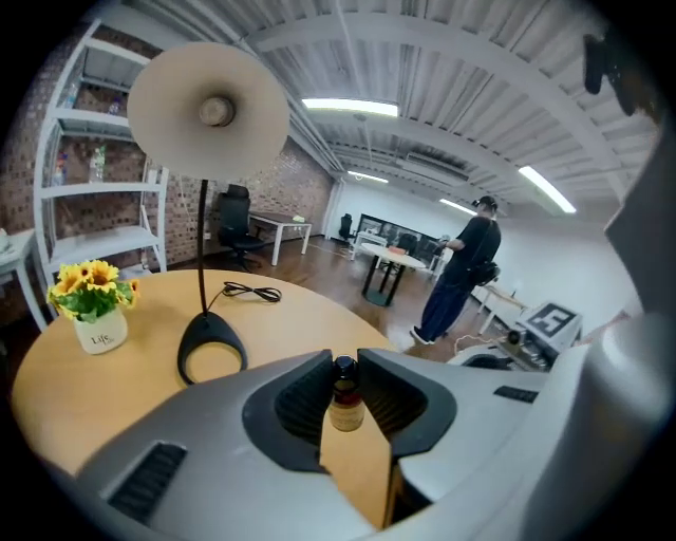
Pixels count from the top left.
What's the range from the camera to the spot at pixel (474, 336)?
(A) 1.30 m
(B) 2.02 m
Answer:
B
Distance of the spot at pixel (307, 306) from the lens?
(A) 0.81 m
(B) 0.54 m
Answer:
B
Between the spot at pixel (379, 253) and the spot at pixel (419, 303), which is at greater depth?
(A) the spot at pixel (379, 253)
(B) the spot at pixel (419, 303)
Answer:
B
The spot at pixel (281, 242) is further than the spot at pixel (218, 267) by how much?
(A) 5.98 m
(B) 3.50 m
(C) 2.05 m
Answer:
C
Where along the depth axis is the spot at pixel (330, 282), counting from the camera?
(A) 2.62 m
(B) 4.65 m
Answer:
A
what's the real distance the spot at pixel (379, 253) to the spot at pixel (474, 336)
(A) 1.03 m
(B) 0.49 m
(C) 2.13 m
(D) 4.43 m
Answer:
C
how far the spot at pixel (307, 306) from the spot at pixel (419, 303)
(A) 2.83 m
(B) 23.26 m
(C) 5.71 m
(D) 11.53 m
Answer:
A
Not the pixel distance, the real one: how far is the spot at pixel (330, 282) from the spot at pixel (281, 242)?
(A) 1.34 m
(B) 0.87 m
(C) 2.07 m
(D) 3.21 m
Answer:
C
